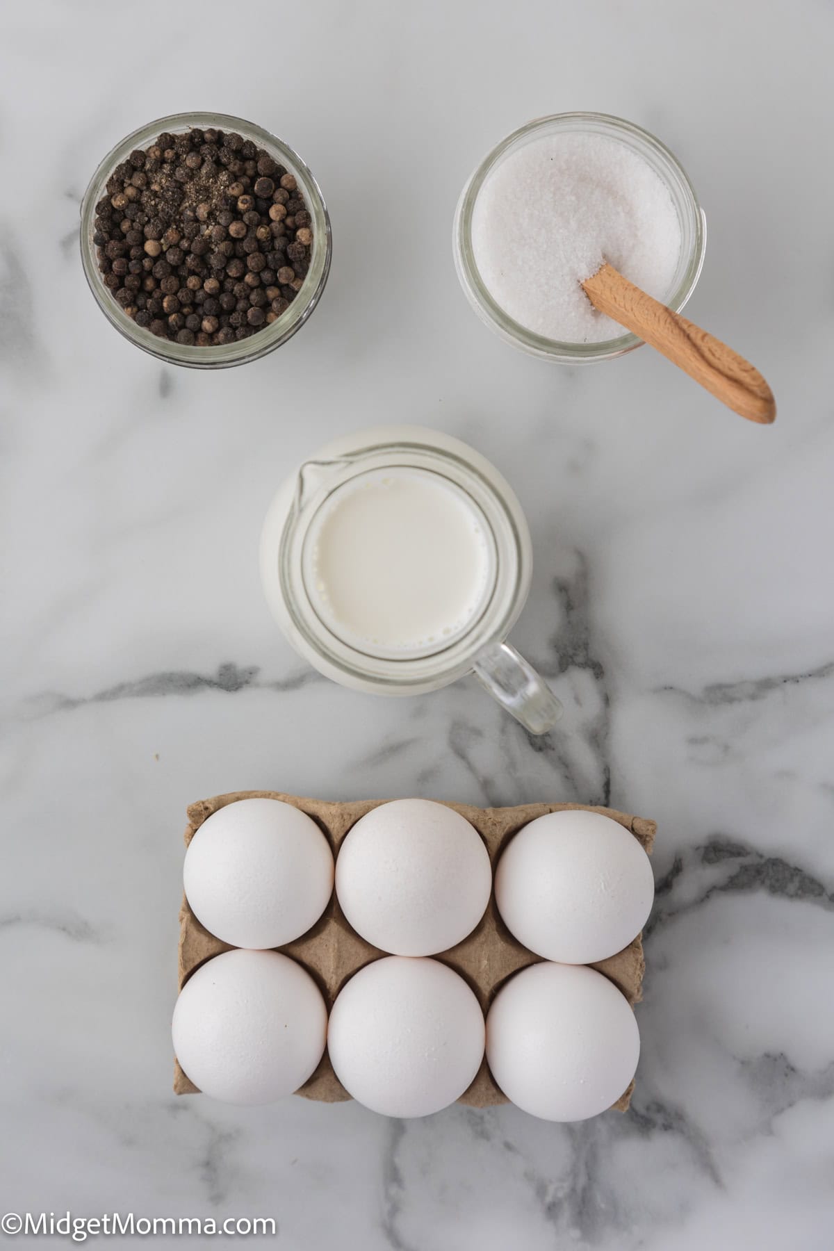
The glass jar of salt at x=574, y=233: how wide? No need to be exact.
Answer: 7cm
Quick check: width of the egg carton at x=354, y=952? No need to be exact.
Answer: 9cm
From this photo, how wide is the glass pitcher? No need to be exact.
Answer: 7cm
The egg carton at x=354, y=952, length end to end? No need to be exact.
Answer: 13cm
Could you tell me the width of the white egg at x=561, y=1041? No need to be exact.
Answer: 4cm
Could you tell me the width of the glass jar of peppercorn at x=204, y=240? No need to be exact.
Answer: 7cm
